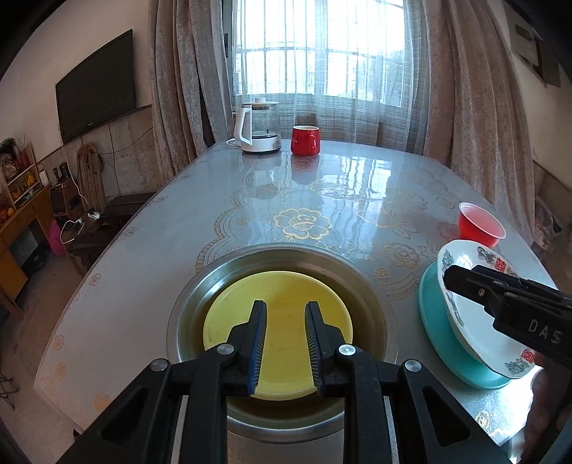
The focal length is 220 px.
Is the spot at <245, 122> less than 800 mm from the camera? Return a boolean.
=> true
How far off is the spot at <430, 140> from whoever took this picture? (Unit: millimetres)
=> about 814 mm
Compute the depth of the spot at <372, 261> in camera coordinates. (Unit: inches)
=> about 10.8 in
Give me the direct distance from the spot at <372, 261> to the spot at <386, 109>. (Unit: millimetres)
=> about 1065 mm
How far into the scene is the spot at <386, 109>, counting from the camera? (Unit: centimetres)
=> about 89.0 cm
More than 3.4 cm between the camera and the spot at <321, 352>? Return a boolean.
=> true
